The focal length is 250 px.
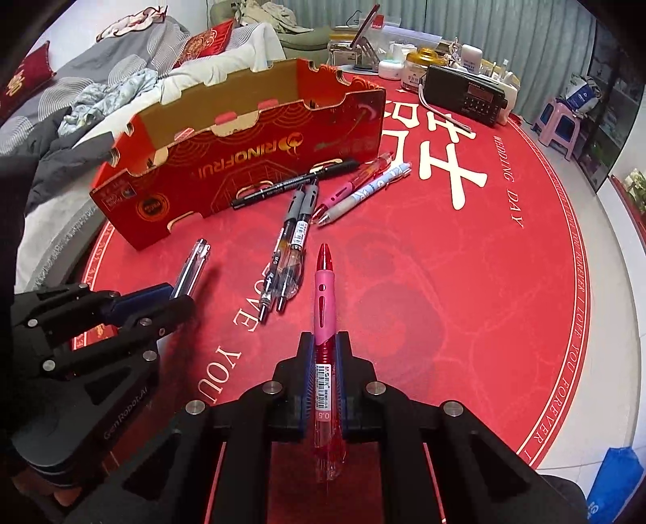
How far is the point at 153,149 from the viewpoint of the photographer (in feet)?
1.001

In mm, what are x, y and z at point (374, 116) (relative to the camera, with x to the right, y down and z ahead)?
(48, -159, 208)

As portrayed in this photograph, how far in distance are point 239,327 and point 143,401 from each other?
0.099m

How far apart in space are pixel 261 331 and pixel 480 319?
16.4 centimetres

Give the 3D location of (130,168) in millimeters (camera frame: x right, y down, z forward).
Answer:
(-237, -131, 212)

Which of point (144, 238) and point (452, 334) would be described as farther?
point (144, 238)

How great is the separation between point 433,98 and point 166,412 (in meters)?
0.596

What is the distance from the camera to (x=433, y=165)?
0.260m

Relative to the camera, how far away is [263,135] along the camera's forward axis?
0.181 meters

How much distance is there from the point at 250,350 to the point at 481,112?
20.86 inches

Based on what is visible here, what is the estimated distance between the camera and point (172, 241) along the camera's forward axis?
21.2 centimetres

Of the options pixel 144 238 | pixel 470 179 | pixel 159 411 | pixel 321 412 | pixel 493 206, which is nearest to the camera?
pixel 321 412

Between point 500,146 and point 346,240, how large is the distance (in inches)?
13.92

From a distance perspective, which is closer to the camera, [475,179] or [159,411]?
[159,411]

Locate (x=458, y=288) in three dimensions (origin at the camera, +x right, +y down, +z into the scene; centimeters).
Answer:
(10.6, 1.0, 17.8)

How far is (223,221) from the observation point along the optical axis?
0.720 feet

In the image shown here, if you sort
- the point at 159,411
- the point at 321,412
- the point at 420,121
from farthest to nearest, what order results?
the point at 420,121 > the point at 159,411 > the point at 321,412

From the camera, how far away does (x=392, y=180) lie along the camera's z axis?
0.783ft

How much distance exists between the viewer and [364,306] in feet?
0.569

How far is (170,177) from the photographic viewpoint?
0.169 m

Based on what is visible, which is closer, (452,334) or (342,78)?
(452,334)

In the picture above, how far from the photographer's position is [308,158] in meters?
0.224

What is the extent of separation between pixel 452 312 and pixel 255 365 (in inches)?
5.75
